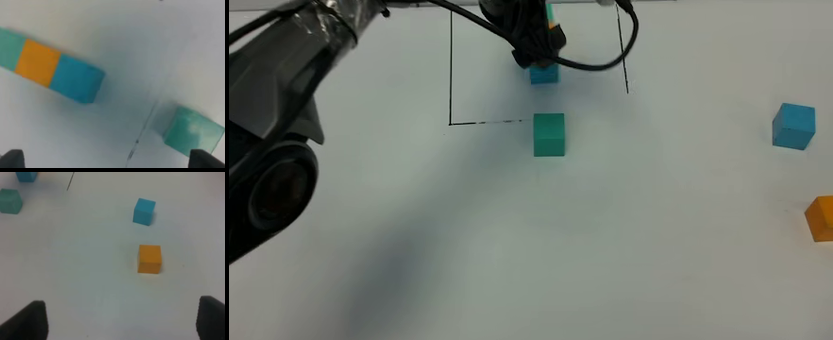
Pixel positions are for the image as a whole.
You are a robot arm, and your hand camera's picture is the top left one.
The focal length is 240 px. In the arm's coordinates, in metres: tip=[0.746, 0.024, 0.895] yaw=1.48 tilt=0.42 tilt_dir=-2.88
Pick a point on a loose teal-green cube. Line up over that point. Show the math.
Loose teal-green cube: at (192, 131)
Going straight down, the gripper lands at: (124, 124)
Error right in the image ≈ 0.060 m
Error up in the image ≈ -0.001 m
Image right, in the arm's axes = (cos(yaw), sin(yaw)) = (cos(1.48), sin(1.48)) = (0.091, 0.996)
Image up, in the arm's axes = (-sin(yaw), cos(yaw)) = (-0.996, 0.091)
Move = error right × image right + error up × image up = 0.060 × (0.091, 0.996) + (-0.001) × (-0.996, 0.091) = (0.006, 0.060) m
Target = tip + move = (0.746, 0.024) + (0.006, 0.060) = (0.752, 0.084) m
Distance to move = √(0.006² + 0.060²) = 0.060 m
Lined up to begin with (within 0.02 m)? 0.060 ≥ 0.02, so no
